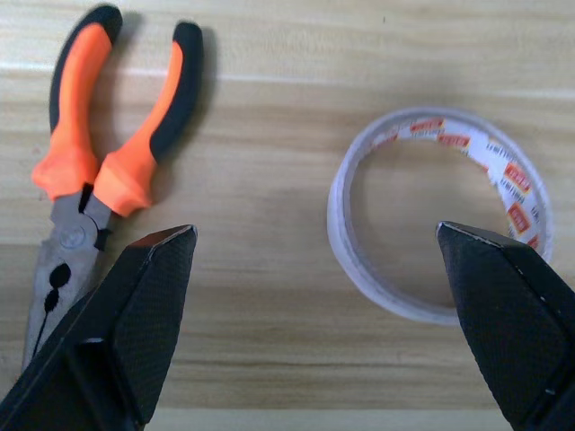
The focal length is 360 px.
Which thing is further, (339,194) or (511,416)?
(339,194)

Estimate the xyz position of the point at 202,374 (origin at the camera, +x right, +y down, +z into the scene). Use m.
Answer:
(-0.031, 0.061, 0.134)

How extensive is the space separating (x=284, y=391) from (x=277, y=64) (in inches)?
5.70

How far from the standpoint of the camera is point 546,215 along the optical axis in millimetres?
147

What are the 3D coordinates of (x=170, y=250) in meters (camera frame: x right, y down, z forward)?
(-0.026, 0.008, 0.082)

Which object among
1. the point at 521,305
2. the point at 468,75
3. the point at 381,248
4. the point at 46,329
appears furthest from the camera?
the point at 468,75

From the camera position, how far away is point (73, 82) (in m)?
0.14

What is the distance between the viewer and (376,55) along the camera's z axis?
0.575 feet

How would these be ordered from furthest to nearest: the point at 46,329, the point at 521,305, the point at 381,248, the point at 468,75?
1. the point at 468,75
2. the point at 381,248
3. the point at 46,329
4. the point at 521,305

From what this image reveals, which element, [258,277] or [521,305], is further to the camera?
[258,277]

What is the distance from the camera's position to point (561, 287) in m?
0.07

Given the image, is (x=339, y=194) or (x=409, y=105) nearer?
(x=339, y=194)

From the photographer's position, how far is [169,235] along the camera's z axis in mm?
86

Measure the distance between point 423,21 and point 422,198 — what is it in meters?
0.10

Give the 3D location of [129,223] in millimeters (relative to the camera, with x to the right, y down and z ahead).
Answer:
(-63, 3, 144)

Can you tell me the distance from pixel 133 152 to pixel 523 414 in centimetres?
13.9

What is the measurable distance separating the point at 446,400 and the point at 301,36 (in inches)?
6.88

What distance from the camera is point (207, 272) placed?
0.469 ft

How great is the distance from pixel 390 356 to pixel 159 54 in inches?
6.61

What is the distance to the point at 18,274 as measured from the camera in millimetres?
139

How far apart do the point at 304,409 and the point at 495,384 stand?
0.08 m

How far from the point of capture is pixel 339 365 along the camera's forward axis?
0.453 ft

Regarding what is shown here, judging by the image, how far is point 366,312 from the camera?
14.3 centimetres
